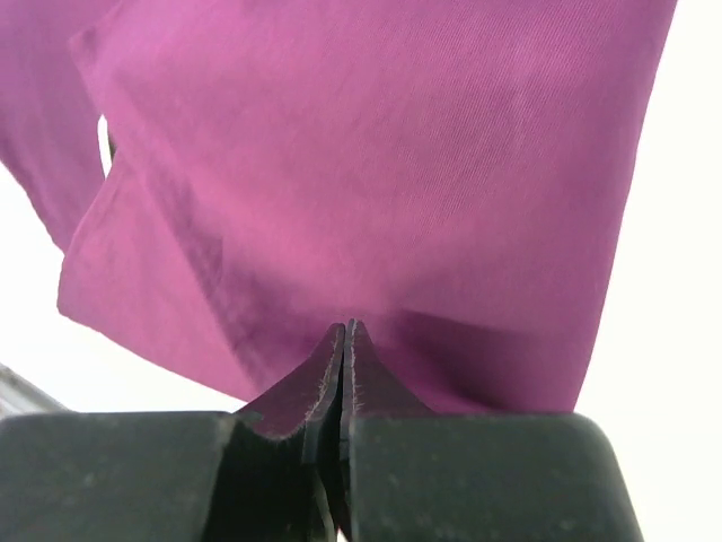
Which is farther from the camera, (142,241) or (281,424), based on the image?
(142,241)

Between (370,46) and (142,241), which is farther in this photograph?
(142,241)

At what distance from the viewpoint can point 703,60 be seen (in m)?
0.13

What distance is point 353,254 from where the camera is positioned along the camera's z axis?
6.80 inches

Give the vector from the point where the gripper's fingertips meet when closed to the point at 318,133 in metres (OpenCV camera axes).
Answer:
(-0.012, -0.073, 0.023)

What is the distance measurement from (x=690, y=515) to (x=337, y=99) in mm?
201

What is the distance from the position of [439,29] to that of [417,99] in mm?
21

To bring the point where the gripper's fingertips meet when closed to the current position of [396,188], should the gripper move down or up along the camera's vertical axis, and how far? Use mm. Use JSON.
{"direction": "up", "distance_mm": 50}

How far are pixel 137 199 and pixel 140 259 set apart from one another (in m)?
0.04

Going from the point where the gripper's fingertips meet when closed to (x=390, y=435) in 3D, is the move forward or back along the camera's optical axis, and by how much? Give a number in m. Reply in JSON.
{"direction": "back", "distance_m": 0.116}

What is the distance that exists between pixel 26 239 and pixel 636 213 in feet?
1.68

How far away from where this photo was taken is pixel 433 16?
13.7cm

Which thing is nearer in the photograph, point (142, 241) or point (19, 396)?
point (142, 241)

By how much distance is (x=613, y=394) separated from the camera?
0.17 metres

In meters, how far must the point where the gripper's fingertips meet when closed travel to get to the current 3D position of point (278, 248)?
0.07

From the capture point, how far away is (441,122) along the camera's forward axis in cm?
14.7

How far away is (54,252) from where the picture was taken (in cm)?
40.6

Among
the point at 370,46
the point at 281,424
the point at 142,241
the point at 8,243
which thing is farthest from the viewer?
the point at 8,243

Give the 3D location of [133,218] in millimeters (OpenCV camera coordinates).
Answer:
(-129, -31, 249)

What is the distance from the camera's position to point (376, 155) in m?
0.16

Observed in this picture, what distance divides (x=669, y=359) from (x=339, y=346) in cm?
11.9

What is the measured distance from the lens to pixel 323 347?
4.53 inches

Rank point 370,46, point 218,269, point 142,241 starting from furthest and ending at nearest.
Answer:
point 142,241, point 218,269, point 370,46

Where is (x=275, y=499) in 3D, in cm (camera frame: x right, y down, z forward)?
(-1.0, 2.5, 4.8)

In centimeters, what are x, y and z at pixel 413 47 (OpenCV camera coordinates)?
(1.6, -7.3, 14.3)

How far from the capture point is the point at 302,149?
0.18 meters
